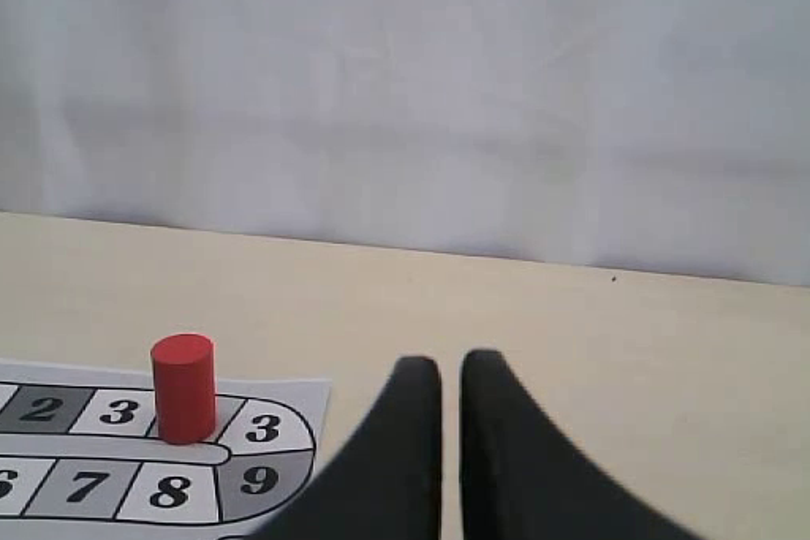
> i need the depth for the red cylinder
About 0.445 m
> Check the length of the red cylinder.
About 0.063 m
